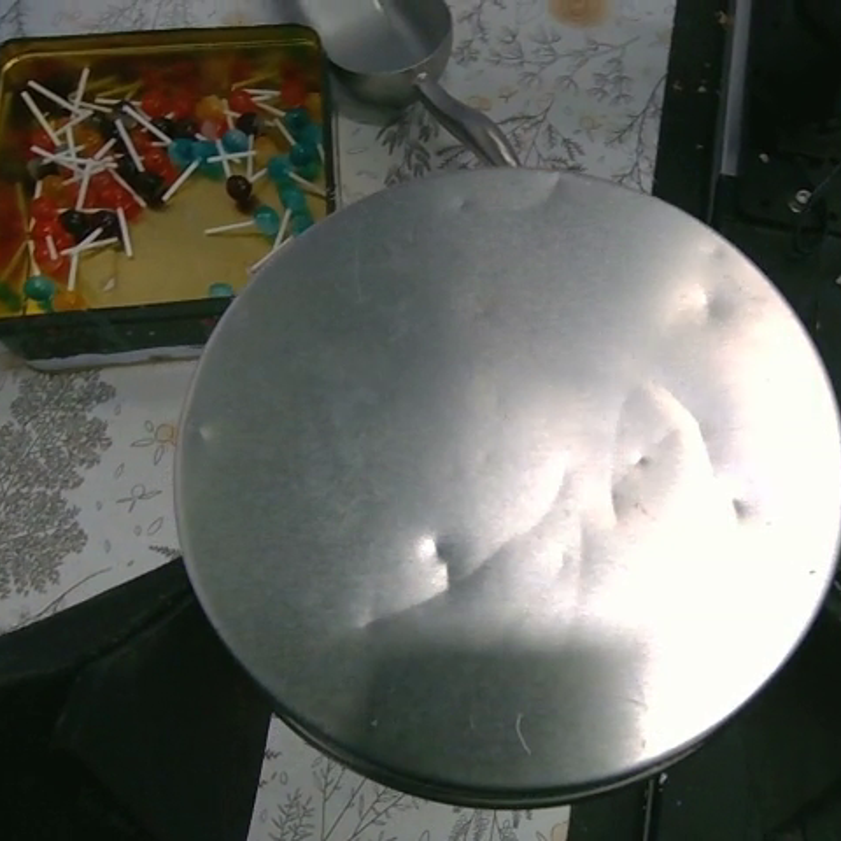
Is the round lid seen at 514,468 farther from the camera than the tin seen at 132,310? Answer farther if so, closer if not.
Closer.
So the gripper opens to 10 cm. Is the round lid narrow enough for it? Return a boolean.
True
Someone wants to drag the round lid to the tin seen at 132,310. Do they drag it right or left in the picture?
Left.
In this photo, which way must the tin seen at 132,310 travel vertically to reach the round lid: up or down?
Down.
